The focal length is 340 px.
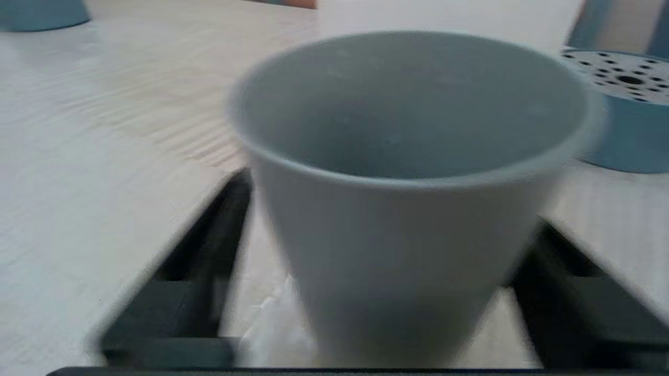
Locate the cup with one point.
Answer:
(407, 209)

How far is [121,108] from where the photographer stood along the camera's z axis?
14.87 inches

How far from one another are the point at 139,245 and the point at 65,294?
0.144 feet

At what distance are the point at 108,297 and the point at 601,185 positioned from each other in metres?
0.331

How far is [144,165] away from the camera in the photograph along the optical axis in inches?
11.26

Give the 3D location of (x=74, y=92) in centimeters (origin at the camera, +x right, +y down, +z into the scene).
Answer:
(-31.4, -11.9, 40.6)

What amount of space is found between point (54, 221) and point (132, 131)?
13.0 centimetres

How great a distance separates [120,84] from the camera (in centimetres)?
43.0

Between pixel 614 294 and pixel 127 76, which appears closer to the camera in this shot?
pixel 614 294

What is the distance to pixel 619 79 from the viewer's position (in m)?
0.263

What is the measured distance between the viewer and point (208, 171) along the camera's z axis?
0.905 ft

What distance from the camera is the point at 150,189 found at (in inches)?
10.24

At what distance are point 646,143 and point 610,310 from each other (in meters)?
0.248

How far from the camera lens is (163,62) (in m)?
0.461

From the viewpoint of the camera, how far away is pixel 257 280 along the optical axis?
190mm

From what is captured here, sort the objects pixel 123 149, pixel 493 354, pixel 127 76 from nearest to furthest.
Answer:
pixel 493 354
pixel 123 149
pixel 127 76

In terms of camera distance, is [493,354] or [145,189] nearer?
[493,354]

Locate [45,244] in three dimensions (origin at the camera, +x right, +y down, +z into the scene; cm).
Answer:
(-18.5, 3.4, 21.6)
